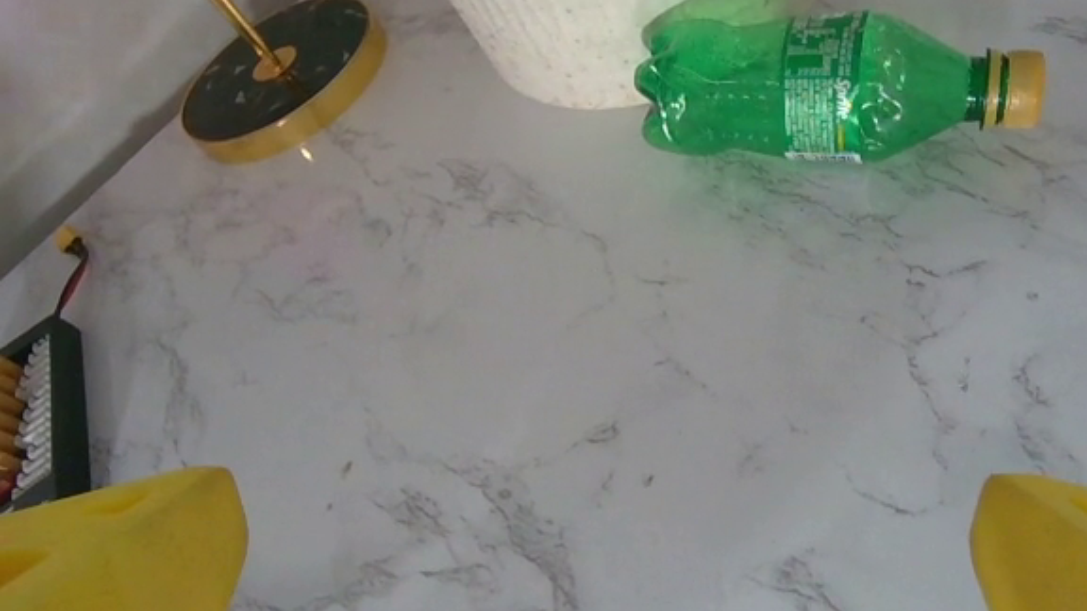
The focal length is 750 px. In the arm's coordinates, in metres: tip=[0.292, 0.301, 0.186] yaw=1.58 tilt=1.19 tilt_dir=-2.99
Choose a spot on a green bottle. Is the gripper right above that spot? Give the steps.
Green bottle: pixel (819, 87)
Going straight down, the gripper lands: below the picture
Error right in the picture ~ 0.049 m
Error up in the picture ~ 0.201 m
Picture right, in the arm's axes = (cos(yaw), sin(yaw)) = (cos(1.58), sin(1.58)) = (-0.009, 1.000)
Picture up, in the arm's axes = (-sin(yaw), cos(yaw)) = (-1.000, -0.009)
Move = error right * picture right + error up * picture up = 0.049 * (-0.009, 1.000) + 0.201 * (-1.000, -0.009) = (-0.201, 0.047) m
Target = tip + move = (0.292, 0.301) + (-0.201, 0.047) = (0.091, 0.348) m
Distance to move = sqrt((-0.201)**2 + 0.047**2) = 0.206 m
Lined up (within 0.02 m)? 0.206 >= 0.02, so no
